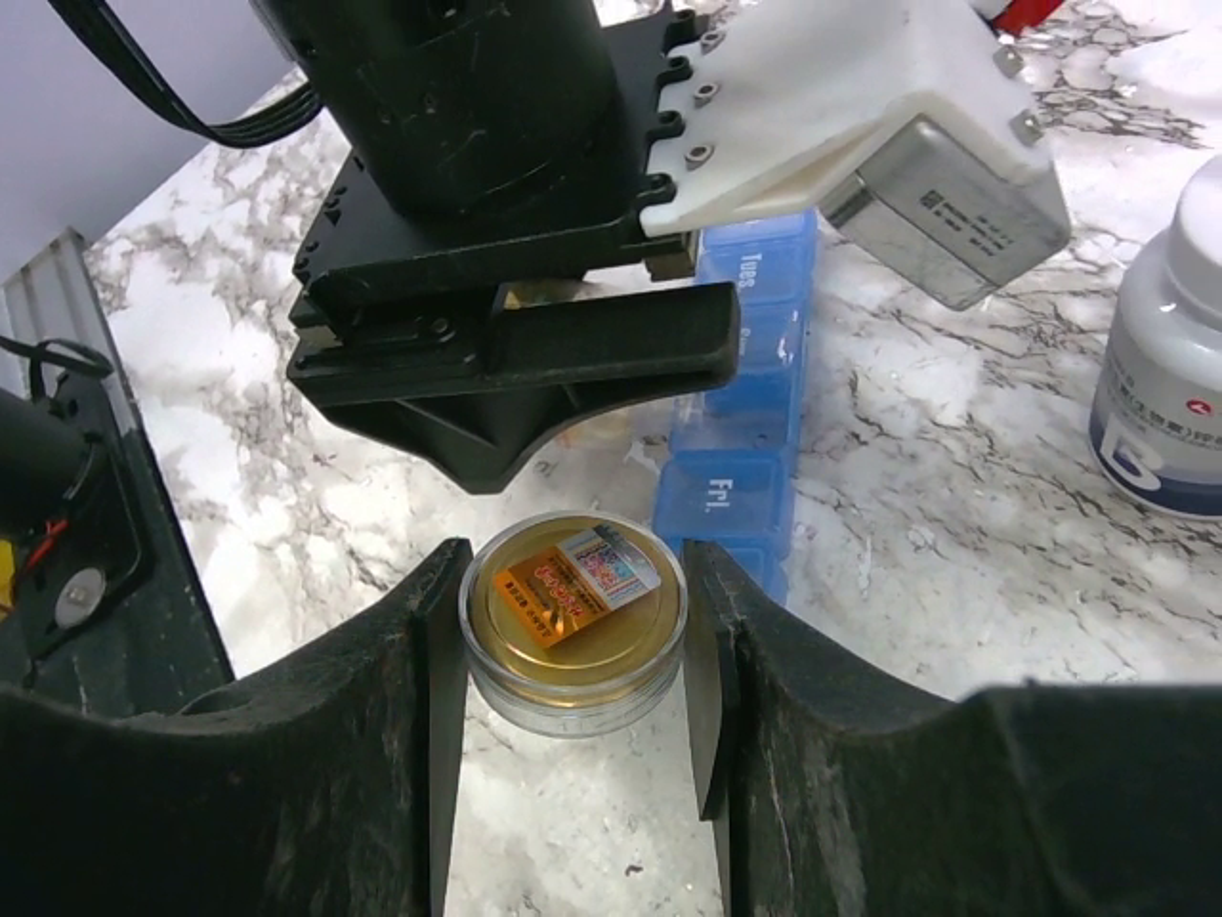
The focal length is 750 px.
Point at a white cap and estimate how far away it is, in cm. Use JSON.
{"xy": [1194, 237], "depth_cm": 13.8}
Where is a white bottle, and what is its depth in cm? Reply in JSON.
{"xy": [1156, 419], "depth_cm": 16.8}
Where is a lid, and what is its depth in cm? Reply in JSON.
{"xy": [596, 663], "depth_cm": 12.2}
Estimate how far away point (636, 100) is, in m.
0.15
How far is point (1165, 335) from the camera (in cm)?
15.2
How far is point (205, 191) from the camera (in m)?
0.52
